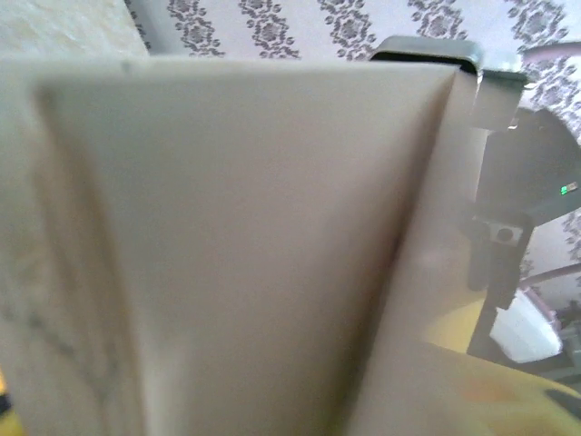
Prompt: Answer this for the image: the point at (94, 54) closer to the camera than the point at (449, 31)? Yes or no?
Response: Yes

Prompt: Is the point at (173, 33) farther from the camera than the point at (458, 30), or is it the other way around?
Response: point at (173, 33)

Prompt: From the camera, how far is the point at (514, 35)? (in inches) A rough figure will do. Number only.
Response: 23

Prompt: Please report the distance between the lens and the point at (527, 66). (in inches) A rough figure will do. Number only.
Response: 23

Prompt: For this image, is the point at (516, 17) less than 10 inches away from the camera? Yes or no?
Response: No

